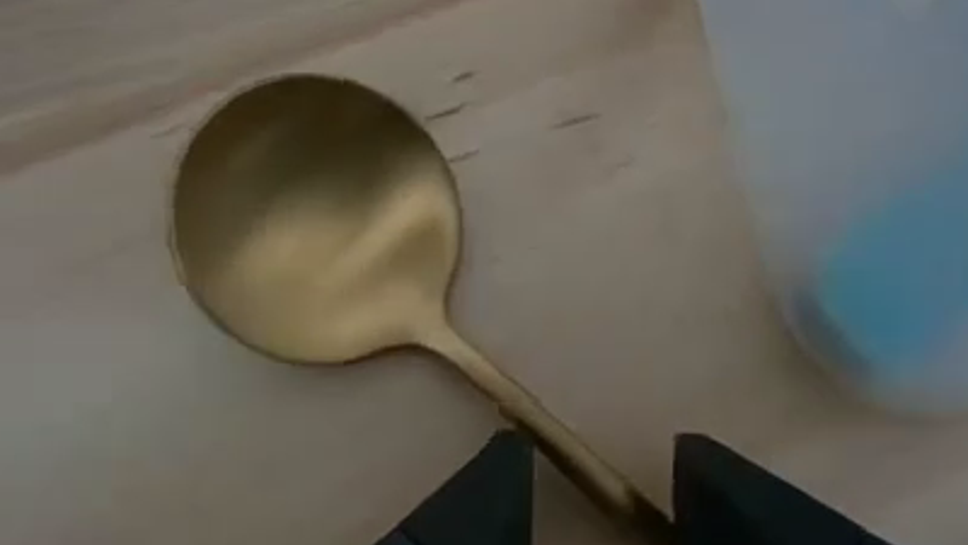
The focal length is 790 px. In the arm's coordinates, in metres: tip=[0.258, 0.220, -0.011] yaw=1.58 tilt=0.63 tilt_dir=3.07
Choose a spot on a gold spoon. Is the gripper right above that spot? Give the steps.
Gold spoon: at (318, 214)
Going straight down, the gripper lands at: (615, 478)
Error right in the image: about -0.042 m
Error up in the image: about 0.033 m
Image right, in the arm's axes = (cos(yaw), sin(yaw)) = (cos(1.58), sin(1.58)) = (-0.009, 1.000)
Image up, in the arm's axes = (-sin(yaw), cos(yaw)) = (-1.000, -0.009)
Move = error right * image right + error up * image up = -0.042 * (-0.009, 1.000) + 0.033 * (-1.000, -0.009) = (-0.033, -0.042) m
New position = tip + move = (0.258, 0.220) + (-0.033, -0.042) = (0.225, 0.178) m
Length of the move = sqrt((-0.033)^2 + (-0.042)^2) = 0.053 m
Lined up (within 0.02 m)? 0.053 >= 0.02, so no
